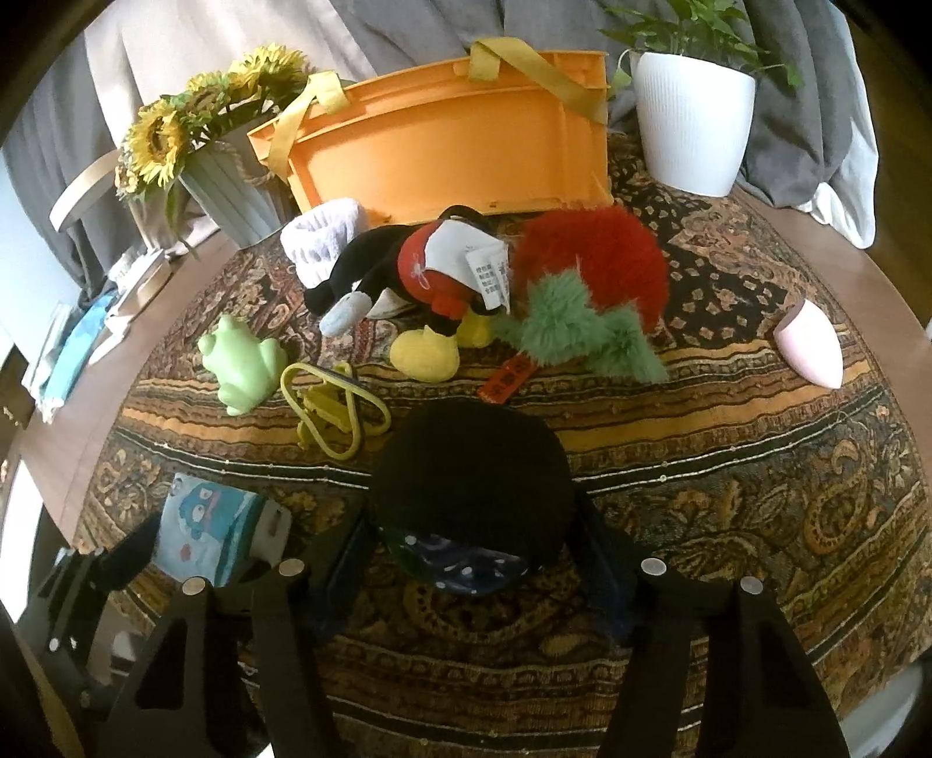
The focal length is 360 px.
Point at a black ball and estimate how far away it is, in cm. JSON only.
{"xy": [469, 484], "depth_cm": 8.6}
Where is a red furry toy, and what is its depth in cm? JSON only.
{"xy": [593, 256], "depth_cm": 12.7}
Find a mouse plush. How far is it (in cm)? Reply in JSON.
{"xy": [402, 280], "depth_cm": 15.2}
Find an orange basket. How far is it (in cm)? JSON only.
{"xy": [455, 146], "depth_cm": 22.5}
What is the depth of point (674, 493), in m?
0.124
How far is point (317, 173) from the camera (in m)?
0.245
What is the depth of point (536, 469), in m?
0.089
